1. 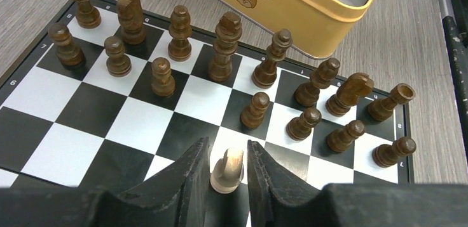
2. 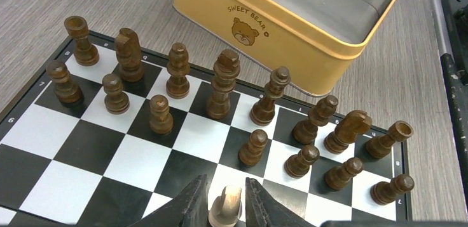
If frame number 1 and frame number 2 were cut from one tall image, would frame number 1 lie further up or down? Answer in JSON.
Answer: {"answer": "down"}
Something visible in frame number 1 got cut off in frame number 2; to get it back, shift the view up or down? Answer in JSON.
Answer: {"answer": "down"}
